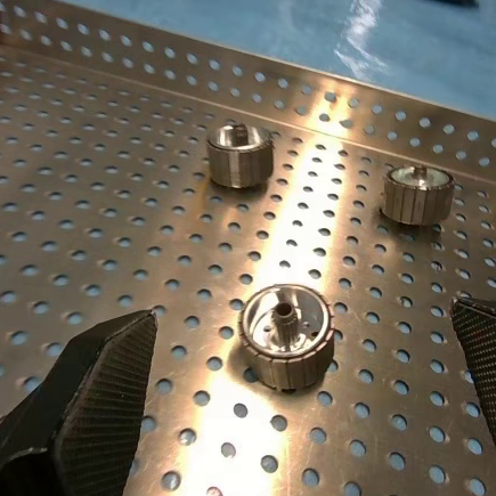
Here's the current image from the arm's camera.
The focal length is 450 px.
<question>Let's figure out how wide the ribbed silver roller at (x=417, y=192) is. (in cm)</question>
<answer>3.4 cm.</answer>
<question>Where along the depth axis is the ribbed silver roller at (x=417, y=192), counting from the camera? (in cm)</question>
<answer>21.9 cm.</answer>
